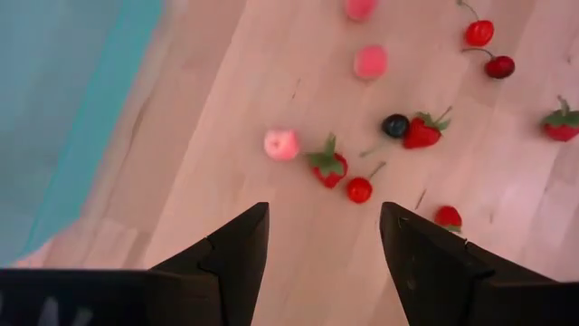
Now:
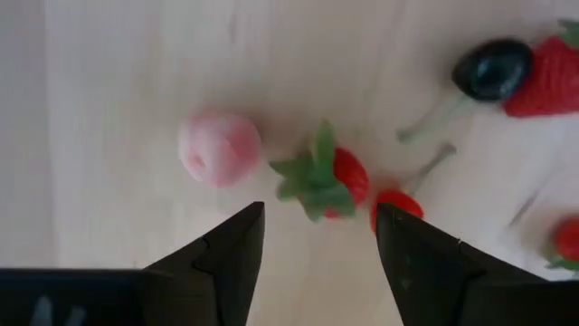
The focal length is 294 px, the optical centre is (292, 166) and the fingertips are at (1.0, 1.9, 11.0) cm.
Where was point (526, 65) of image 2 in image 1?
[406, 125]
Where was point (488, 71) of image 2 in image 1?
[393, 125]
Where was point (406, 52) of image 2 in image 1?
[362, 115]
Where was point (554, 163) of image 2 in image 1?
[429, 174]
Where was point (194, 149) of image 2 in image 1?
[275, 139]
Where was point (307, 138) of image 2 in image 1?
[320, 146]
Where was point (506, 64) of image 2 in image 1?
[399, 125]
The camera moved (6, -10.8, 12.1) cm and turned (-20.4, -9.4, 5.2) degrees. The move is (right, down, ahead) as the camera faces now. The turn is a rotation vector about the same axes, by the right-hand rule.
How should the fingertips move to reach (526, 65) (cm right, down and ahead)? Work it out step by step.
Same point in image 1: (406, 125)
Lens distortion: small
Without the rotation = (406, 125) rotated by (20.4, 9.4, -5.2) degrees = (477, -18)
Shift in y = -18 - 65 = -83 px
Pixels from centre = -18 - 166 = -184 px
Depth = (focal length * move down - pixels from centre * move ahead) / shift = (294 * (-10.8) - (-184) * 12.1) / (-83) = (-3175.2 - (-2226.4)) / (-83) = -948.8 / (-83) = 11.4 cm
Right of the camera: about 9.2 cm
Down from the camera: about -4.0 cm
From the fingertips = (right, down, depth) - fingertips = (9.2, -4.0, 11.4) - (1.0, 1.9, 11.0) = (8.2, -5.9, 0.4) cm
Would the fingertips close on that exact spot? no
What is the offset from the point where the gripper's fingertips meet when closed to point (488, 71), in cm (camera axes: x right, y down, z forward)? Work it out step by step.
Same point in image 1: (393, 125)
Lens distortion: small
Without the rotation = (393, 125) rotated by (20.4, 9.4, -5.2) degrees = (459, -16)
Shift in y = -16 - 71 = -87 px
Pixels from centre = -16 - 166 = -182 px
Depth = (focal length * move down - pixels from centre * move ahead) / shift = (294 * (-10.8) - (-182) * 12.1) / (-87) = (-3175.2 - (-2202.2)) / (-87) = -973 / (-87) = 11.2 cm
Right of the camera = (x - centre x) * depth / focal length = (488 - 292) * 11.2 / 294 = 7.5 cm
Down from the camera = (y - centre y) * depth / focal length = (71 - 166) * 11.2 / 294 = -3.6 cm
From the fingertips = (right, down, depth) - fingertips = (7.5, -3.6, 11.2) - (1.0, 1.9, 11.0) = (6.5, -5.5, 0.2) cm
Would the fingertips close on that exact spot? no
